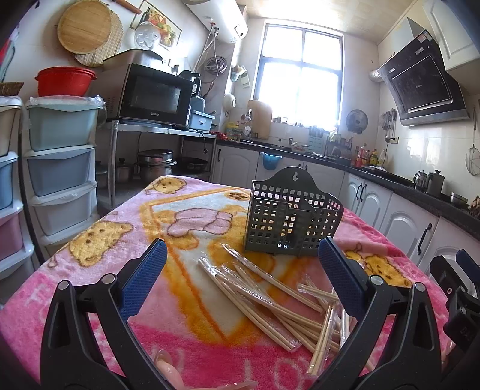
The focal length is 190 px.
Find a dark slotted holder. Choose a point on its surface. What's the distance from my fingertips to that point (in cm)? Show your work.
Where the fingertips would meet: at (239, 239), depth ≈ 13.1 cm
Dark slotted holder: at (291, 222), depth ≈ 32.4 cm
Ahead = object depth - fingertip depth = 32.4 - 13.1 = 19.3 cm
Right of the fingertips ≈ 9.4 cm
Down from the fingertips ≈ 2.1 cm
Total distance = √(ahead² + right² + down²) = √(19.3² + 9.4² + 2.1²) = 21.6 cm
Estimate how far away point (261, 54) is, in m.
2.007
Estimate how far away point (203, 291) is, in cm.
21.9
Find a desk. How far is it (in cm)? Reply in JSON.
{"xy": [99, 240], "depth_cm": 25.8}
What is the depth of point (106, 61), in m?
0.603
